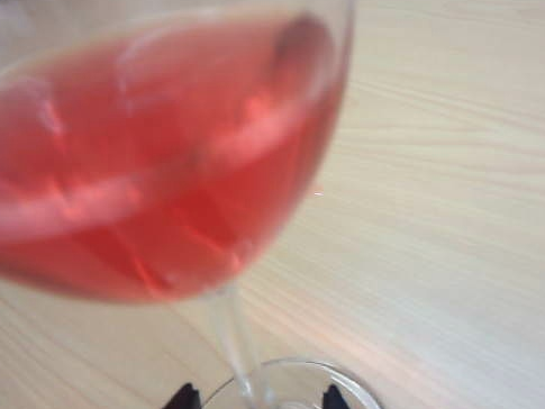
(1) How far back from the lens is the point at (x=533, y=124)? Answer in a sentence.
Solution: From the viewpoint of this photo, the point at (x=533, y=124) is 279 millimeters away.
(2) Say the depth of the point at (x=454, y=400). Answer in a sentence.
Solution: From the lens, the point at (x=454, y=400) is about 169 millimeters away.
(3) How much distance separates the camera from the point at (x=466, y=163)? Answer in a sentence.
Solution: Relative to the camera, the point at (x=466, y=163) sits at a depth of 265 millimeters.
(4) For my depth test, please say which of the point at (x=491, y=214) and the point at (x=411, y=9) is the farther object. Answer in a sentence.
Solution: In this photo, of the point at (x=491, y=214) and the point at (x=411, y=9), the more distant one is the point at (x=411, y=9).
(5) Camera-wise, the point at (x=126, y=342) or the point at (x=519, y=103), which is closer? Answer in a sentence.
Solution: Comparing the point at (x=126, y=342) with the point at (x=519, y=103), the nearer to the camera is the point at (x=126, y=342).
